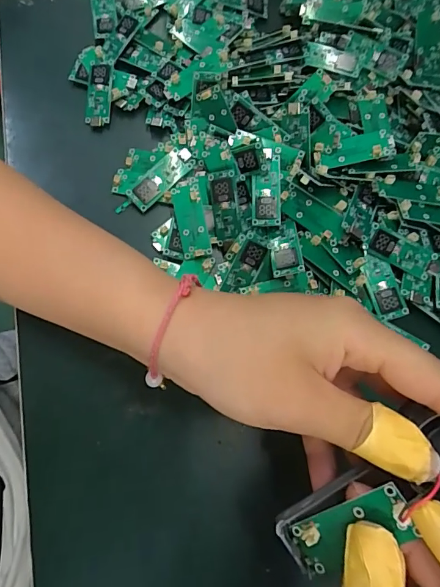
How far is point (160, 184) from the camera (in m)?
0.28
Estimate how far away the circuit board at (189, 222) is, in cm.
27.3
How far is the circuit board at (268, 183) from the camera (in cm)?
27.1
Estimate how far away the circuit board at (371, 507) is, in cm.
15.2
